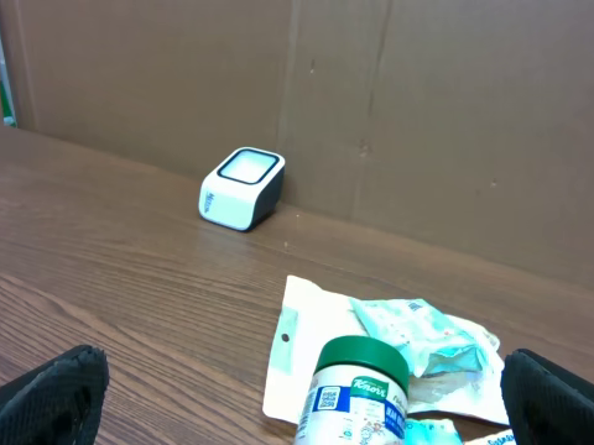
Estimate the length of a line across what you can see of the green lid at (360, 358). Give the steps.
Real size ~ 6.1 cm
Edges: (323, 349), (409, 371)
Apparent size = sqrt((409 - 323)**2 + (371 - 349)**2) = 89 px
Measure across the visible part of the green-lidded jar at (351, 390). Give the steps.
Real size ~ 6.4 cm
Edges: (309, 390), (407, 390)
Apparent size = 407 - 309 = 98 px
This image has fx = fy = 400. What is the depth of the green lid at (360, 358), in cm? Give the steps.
Depth = focal length * real size / apparent size = 400 * 6.1 / 89 = 27.4 cm
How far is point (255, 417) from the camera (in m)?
0.299
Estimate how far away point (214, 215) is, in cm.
57.7
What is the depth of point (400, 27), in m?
0.534
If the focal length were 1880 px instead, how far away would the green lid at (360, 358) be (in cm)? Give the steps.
Depth = focal length * real size / apparent size = 1880 * 6.1 / 89 = 128.9 cm
